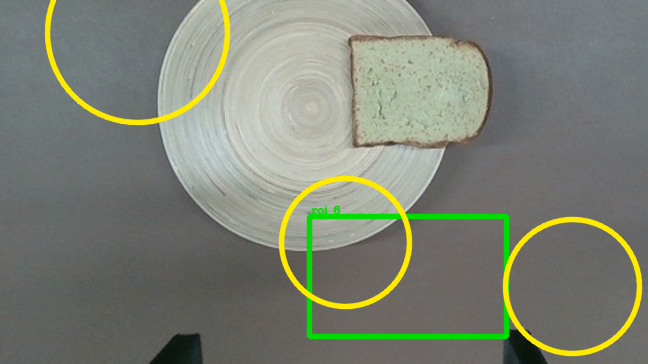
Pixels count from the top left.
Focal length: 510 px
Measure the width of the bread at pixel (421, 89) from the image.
14.0 centimetres
